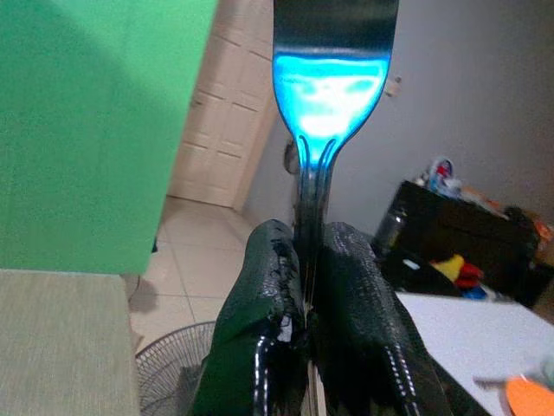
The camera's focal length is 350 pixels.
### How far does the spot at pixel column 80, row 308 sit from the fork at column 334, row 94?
About 36.9 cm

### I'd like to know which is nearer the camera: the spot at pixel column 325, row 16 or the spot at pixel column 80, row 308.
The spot at pixel column 325, row 16

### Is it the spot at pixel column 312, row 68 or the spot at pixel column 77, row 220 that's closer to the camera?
The spot at pixel column 312, row 68

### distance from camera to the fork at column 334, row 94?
About 10.3 cm

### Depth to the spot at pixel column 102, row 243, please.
About 49.5 cm

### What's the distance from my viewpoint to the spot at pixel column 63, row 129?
About 41.7 cm

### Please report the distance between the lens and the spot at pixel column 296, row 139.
About 9.7 cm

